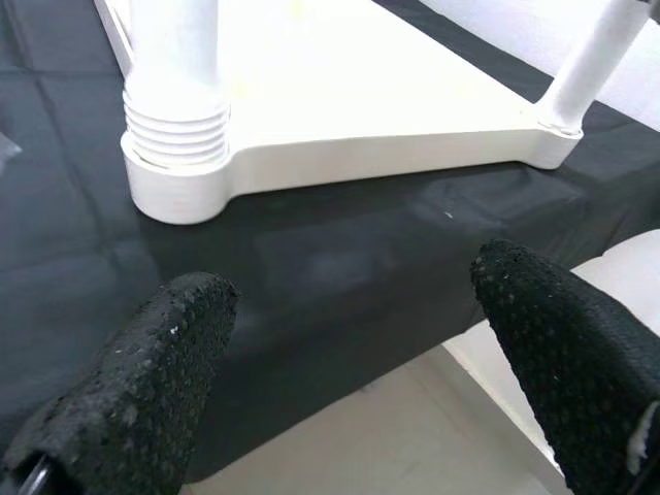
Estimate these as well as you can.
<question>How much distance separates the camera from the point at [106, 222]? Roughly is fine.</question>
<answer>23cm</answer>
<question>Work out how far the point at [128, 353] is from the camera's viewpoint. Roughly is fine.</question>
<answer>6cm</answer>
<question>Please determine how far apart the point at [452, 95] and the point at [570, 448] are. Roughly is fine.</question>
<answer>42cm</answer>
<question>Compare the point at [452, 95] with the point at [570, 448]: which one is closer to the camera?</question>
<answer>the point at [570, 448]</answer>
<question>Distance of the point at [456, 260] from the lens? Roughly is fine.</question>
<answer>29cm</answer>
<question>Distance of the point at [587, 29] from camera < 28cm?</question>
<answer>no</answer>
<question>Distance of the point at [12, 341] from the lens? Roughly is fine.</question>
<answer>17cm</answer>
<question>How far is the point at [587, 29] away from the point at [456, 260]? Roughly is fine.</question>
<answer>26cm</answer>
